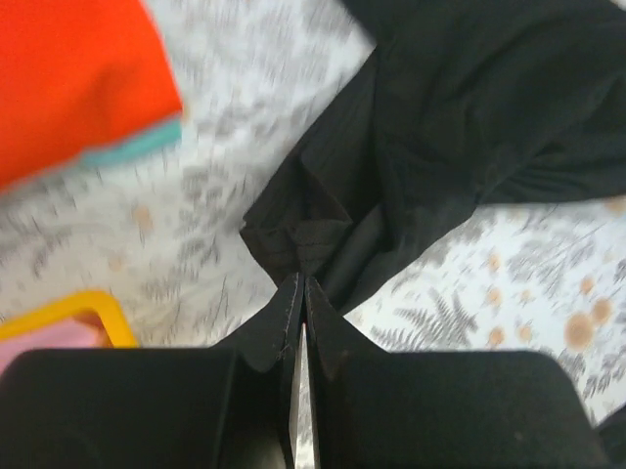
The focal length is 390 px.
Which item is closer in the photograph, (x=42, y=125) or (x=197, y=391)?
(x=197, y=391)

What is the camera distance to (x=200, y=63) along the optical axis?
0.319 meters

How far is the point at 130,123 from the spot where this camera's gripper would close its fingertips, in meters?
0.191

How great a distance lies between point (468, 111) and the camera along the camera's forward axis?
34.4cm

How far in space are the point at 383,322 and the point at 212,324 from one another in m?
0.157

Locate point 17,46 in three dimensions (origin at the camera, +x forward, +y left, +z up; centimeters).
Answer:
(22.0, 16.7, 11.1)

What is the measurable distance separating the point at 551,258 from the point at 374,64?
28.6 centimetres

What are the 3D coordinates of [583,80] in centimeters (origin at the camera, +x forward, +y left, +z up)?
(31.4, -23.0, 13.0)

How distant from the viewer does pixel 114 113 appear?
0.830 feet

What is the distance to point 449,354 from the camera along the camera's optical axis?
33 mm

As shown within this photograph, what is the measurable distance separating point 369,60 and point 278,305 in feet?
1.058

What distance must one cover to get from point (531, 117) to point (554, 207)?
0.479 ft

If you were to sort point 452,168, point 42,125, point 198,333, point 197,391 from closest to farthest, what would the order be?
point 197,391
point 42,125
point 198,333
point 452,168

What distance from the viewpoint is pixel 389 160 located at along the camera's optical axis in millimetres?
344

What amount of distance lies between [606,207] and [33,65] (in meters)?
0.568

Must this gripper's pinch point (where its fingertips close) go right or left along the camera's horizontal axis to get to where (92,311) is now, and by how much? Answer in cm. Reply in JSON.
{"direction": "left", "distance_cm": 13.2}

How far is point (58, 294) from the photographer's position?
0.934 ft

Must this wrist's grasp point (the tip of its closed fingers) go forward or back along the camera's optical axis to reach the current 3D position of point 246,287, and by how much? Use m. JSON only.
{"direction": "forward", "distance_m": 0.176}

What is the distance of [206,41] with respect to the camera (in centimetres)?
32.1

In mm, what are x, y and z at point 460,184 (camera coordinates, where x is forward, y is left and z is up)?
(330, -134, 47)

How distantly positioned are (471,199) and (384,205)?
0.262ft

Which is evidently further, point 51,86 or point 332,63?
point 332,63

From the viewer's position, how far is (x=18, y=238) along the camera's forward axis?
0.278m

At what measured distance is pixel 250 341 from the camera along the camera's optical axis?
0.271 ft

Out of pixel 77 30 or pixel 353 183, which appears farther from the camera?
pixel 353 183

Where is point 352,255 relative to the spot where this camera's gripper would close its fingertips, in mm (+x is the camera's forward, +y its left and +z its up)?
(149, -38, 4)

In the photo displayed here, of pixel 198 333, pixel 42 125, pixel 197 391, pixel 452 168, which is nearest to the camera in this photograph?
pixel 197 391
